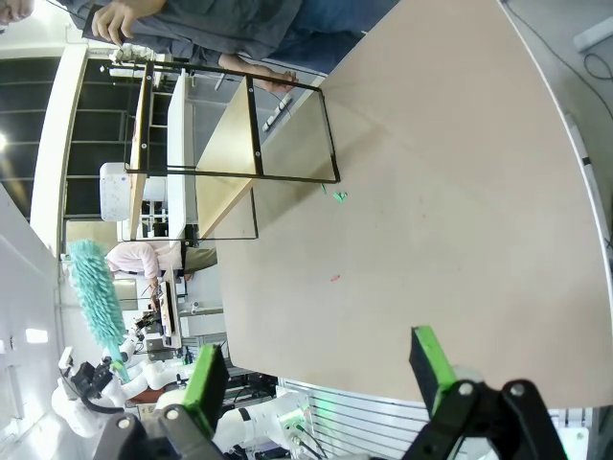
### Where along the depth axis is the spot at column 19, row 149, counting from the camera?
approx. 4759 millimetres

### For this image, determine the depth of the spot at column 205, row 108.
approx. 2448 millimetres

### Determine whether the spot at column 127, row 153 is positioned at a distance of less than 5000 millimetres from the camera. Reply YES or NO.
NO

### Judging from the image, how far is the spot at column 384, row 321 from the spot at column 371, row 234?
approx. 140 millimetres

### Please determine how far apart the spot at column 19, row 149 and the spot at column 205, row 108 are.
approx. 5299 millimetres

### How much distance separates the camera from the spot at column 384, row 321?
approx. 520 millimetres

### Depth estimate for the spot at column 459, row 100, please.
approx. 383 millimetres

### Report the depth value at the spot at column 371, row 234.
approx. 543 millimetres

